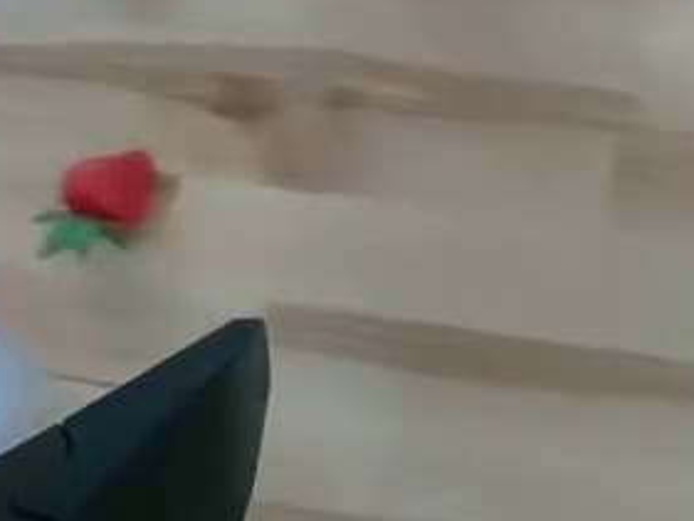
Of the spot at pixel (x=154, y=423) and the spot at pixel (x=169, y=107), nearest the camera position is the spot at pixel (x=154, y=423).
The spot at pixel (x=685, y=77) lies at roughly 301 millimetres from the camera.
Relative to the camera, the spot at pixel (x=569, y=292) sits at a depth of 303 millimetres.
